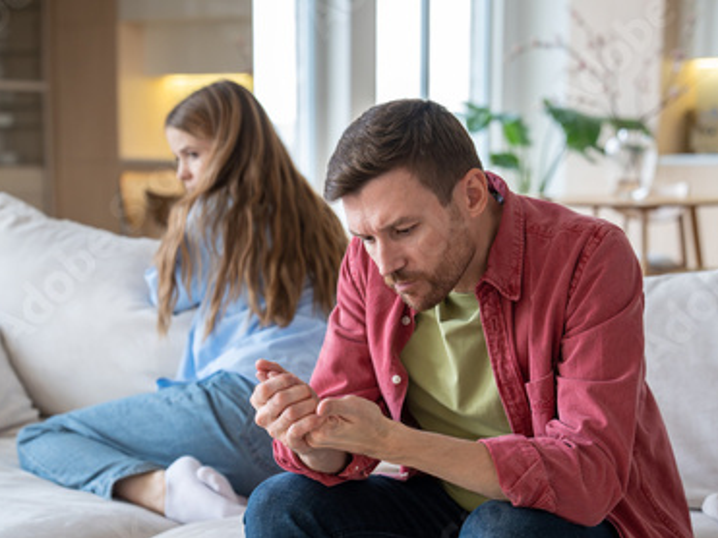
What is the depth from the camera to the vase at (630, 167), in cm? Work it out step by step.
Edge pixels: (631, 129), (631, 198)
Physical span across the line of sight ≈ 34.2 cm
Apparent span = 198 - 129 = 69 px
Focal length ≈ 1030 px
Depth = focal length · physical span / apparent span = 1030 · 34.2 / 69 = 510.5 cm
